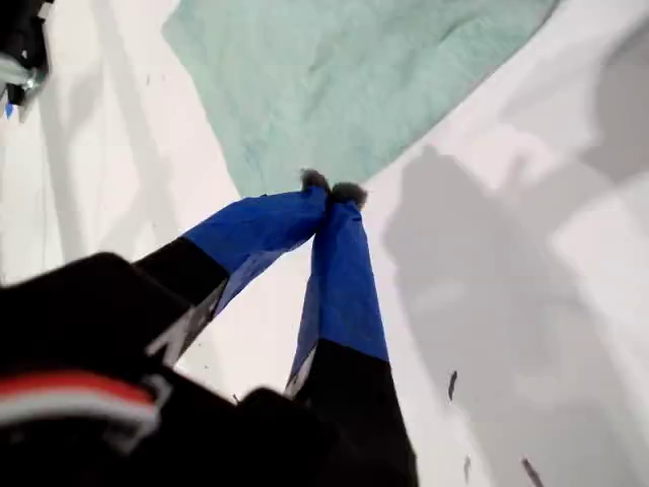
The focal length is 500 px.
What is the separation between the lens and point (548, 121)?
0.205 meters

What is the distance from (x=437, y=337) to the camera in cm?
23.4

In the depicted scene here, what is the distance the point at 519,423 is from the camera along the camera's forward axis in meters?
0.208

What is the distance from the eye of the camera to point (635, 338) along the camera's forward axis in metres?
0.179

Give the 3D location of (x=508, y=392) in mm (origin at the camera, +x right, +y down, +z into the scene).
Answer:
(79, 63, 211)

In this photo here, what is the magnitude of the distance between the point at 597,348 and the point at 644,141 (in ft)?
0.255

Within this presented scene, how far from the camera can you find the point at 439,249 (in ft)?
0.768

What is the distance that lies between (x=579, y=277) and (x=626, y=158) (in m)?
0.047

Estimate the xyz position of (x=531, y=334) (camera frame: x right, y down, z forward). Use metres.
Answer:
(0.086, 0.037, 0.204)

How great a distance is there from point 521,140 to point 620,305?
0.076m

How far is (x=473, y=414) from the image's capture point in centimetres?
22.1

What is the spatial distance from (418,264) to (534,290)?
0.056 meters

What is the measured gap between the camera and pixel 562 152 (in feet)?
0.657

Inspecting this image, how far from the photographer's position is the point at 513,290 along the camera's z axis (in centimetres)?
20.9

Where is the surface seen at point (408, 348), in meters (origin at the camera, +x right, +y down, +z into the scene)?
(0.043, 0.052, 0.246)

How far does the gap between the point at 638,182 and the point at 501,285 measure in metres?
0.063

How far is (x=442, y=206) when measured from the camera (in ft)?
0.769

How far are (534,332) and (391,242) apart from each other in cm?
8.0
